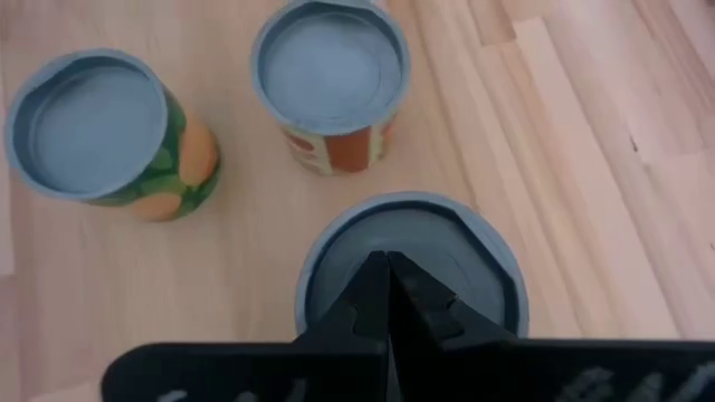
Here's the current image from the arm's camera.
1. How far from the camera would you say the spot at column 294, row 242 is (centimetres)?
Close to 23.3 cm.
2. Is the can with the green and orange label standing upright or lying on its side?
It is standing upright.
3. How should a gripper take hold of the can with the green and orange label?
Grip it firmly around its sides.
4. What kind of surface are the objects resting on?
They are resting on a light wooden surface.
